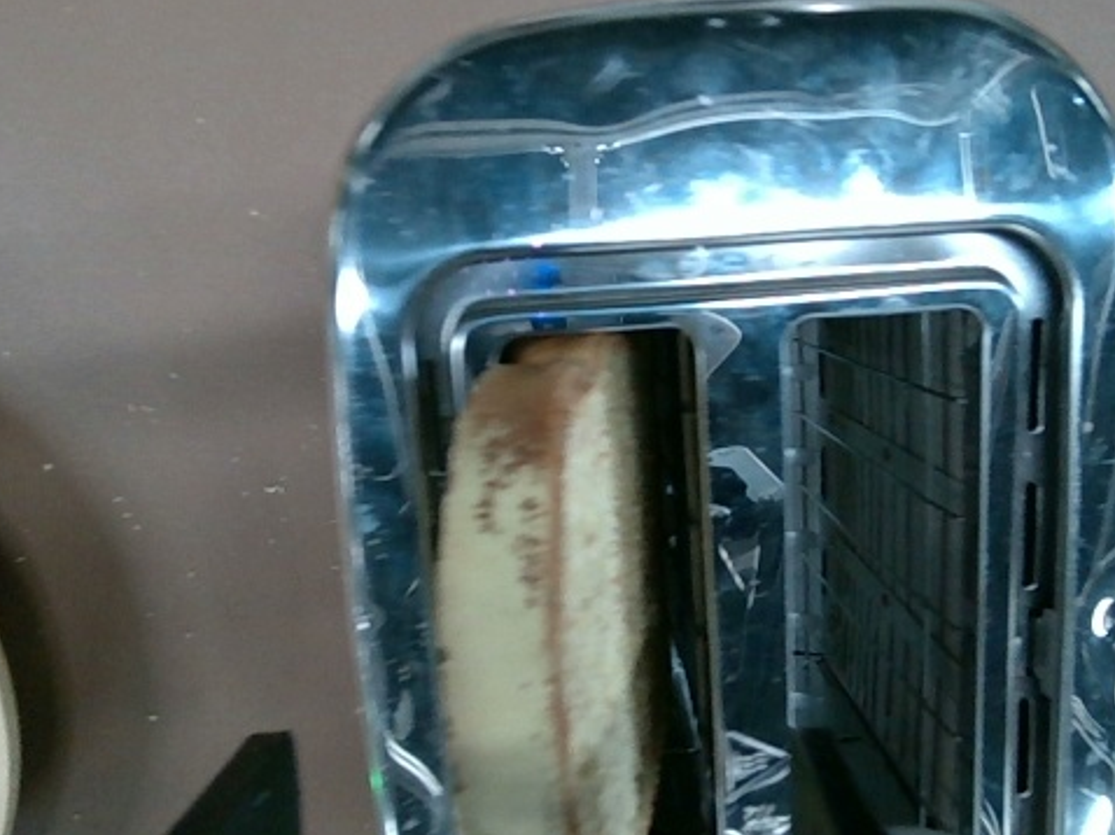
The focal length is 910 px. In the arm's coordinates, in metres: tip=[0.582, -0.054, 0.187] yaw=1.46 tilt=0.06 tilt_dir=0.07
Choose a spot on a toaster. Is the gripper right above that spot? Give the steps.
Toaster: pixel (854, 208)
Going straight down, the gripper lands at: (543, 752)
Offset right in the image ≈ 0.056 m
Offset up in the image ≈ 0.096 m
Image right, in the arm's axes = (cos(yaw), sin(yaw)) = (cos(1.46), sin(1.46)) = (0.111, 0.994)
Image up, in the arm's axes = (-sin(yaw), cos(yaw)) = (-0.994, 0.111)
Move = offset right * image right + offset up * image up = 0.056 * (0.111, 0.994) + 0.096 * (-0.994, 0.111) = (-0.089, 0.066) m
Goal = tip + move = (0.582, -0.054) + (-0.089, 0.066) = (0.493, 0.012) m
Distance to move = sqrt((-0.089)^2 + 0.066^2) = 0.111 m
Lined up (within 0.02 m)? 0.111 >= 0.02, so no
